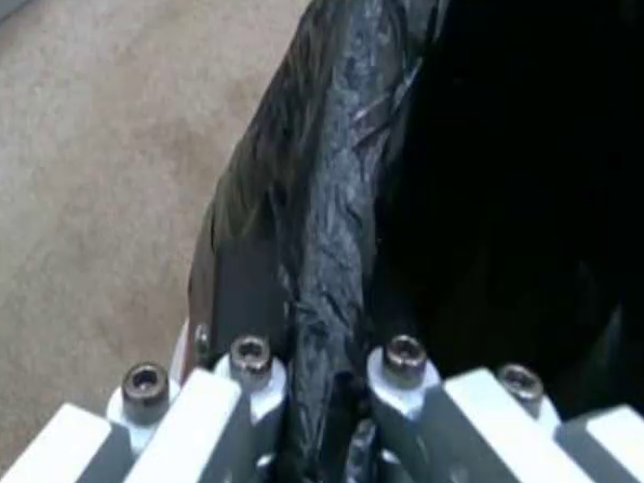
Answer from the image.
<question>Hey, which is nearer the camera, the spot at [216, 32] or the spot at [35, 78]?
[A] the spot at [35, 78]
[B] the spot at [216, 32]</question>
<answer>A</answer>
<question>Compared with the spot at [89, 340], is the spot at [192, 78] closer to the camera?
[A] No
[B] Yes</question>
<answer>A</answer>
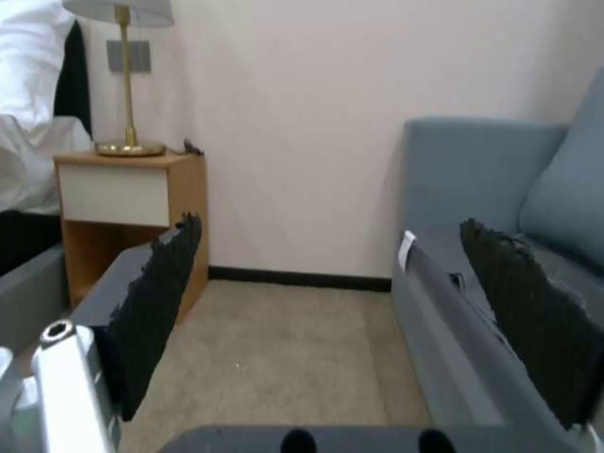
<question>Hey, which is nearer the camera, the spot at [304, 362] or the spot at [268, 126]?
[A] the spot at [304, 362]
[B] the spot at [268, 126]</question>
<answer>A</answer>
